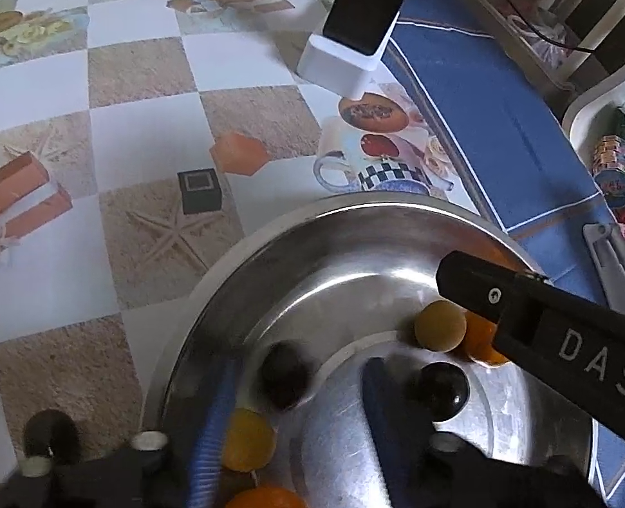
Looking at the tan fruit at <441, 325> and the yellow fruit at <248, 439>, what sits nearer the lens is the yellow fruit.
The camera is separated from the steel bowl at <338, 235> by 18 cm.
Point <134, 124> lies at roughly 20 cm from the camera.
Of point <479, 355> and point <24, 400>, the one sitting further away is point <479, 355>.
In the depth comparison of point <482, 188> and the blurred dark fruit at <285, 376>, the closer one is the blurred dark fruit at <285, 376>.
